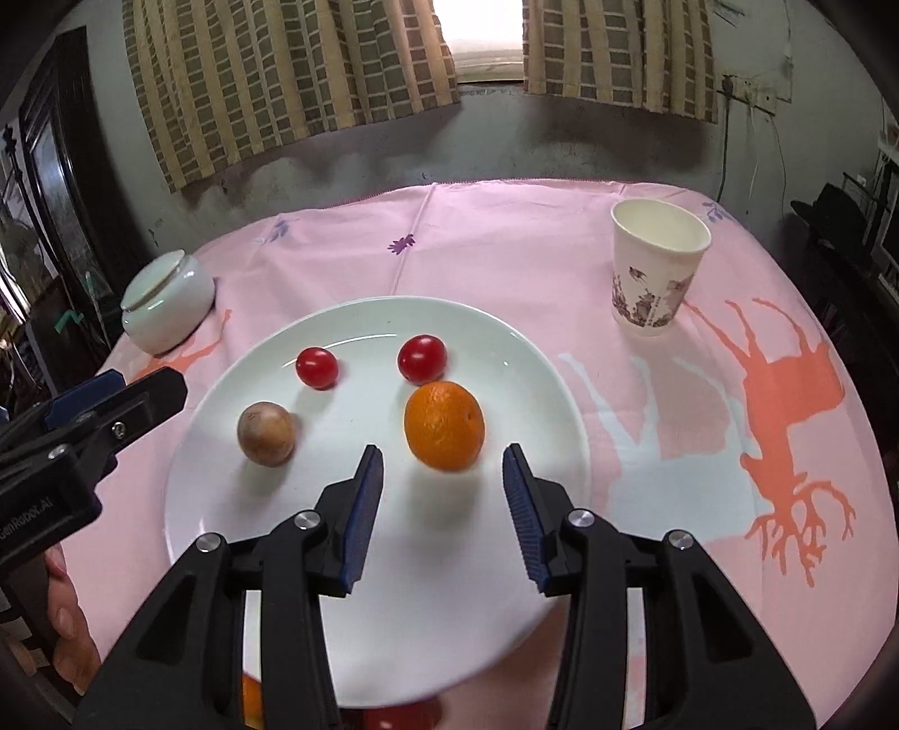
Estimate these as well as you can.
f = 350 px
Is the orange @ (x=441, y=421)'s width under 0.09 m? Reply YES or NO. YES
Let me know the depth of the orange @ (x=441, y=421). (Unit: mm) 165 mm
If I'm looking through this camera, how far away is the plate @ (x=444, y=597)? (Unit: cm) 13.9 cm
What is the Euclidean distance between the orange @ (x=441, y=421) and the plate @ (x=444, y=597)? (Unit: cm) 8.7 cm
